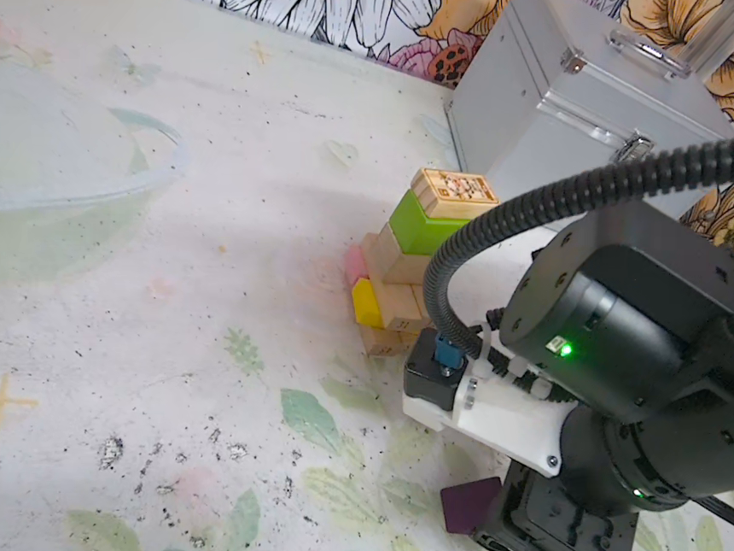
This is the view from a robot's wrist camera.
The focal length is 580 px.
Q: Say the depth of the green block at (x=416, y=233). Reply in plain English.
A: Close to 0.385 m.
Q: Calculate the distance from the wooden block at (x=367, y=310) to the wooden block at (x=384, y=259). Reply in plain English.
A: About 0.037 m, straight-line.
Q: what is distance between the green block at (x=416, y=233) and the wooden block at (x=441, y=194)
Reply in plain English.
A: Estimated: 0.029 m.
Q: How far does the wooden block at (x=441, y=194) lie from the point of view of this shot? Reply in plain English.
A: The camera is 0.371 m from the wooden block at (x=441, y=194).
